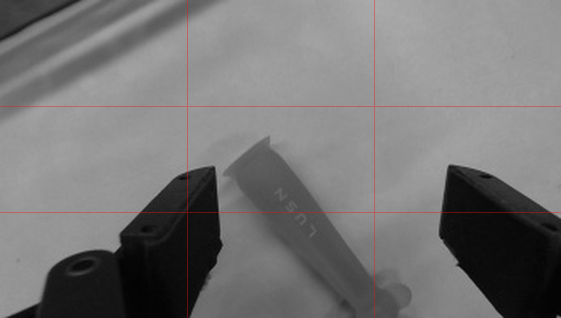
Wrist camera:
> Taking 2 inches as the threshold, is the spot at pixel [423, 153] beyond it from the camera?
yep
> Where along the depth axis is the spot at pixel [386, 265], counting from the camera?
5.1 inches
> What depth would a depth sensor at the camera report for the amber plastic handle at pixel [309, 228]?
4.8 inches
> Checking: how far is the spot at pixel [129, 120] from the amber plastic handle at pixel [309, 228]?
3.1 inches
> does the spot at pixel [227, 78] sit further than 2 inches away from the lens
yep
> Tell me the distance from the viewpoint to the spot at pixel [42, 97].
5.3 inches
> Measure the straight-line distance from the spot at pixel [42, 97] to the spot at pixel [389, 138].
5.2 inches
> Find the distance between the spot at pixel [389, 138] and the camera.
5.3 inches
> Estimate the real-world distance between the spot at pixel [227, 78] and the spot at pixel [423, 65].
3.1 inches
